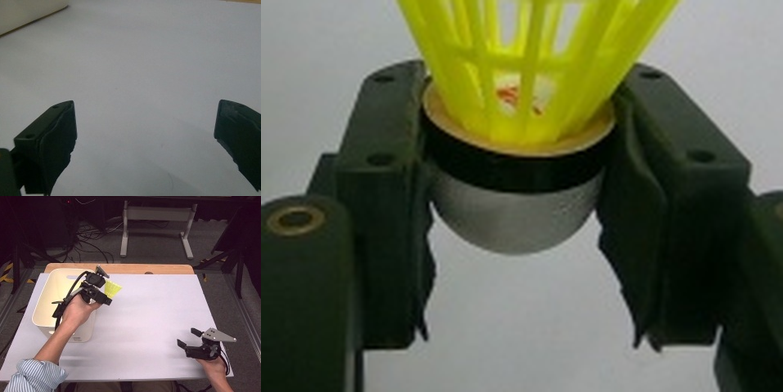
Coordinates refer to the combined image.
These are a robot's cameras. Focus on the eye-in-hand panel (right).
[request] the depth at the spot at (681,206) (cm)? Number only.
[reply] 8.2
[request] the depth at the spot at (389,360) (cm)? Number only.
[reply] 24.2
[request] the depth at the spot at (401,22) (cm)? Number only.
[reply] 24.7
